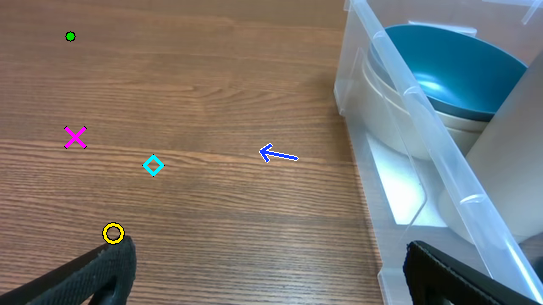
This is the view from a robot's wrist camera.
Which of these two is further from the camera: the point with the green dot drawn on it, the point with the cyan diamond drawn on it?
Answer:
the point with the green dot drawn on it
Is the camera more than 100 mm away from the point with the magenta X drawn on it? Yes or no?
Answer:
yes
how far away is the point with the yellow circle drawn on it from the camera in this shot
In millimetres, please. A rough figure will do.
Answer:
roughly 225 mm
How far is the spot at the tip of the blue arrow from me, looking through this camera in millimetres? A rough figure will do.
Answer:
roughly 305 mm
